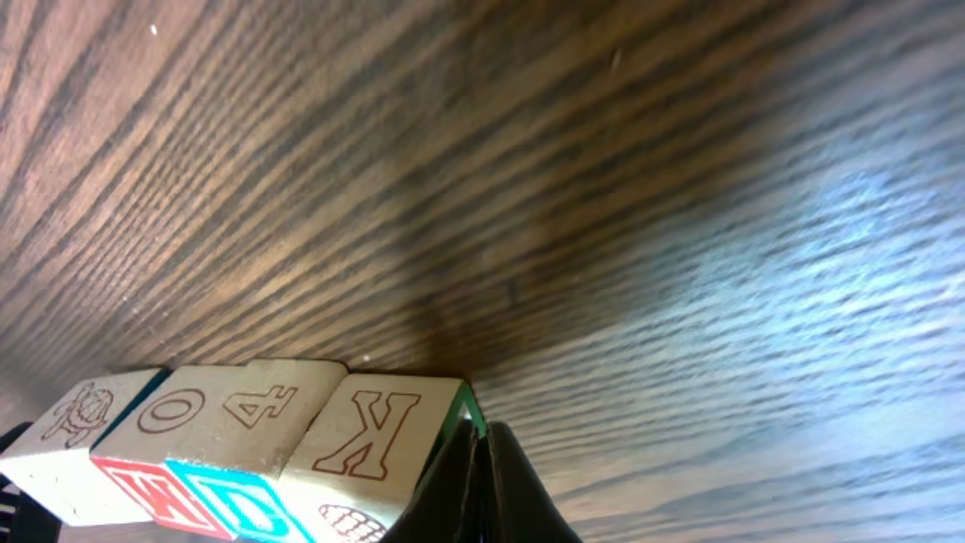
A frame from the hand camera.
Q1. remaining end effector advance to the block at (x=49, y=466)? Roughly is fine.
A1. 0.02m

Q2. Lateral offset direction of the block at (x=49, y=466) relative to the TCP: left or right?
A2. left

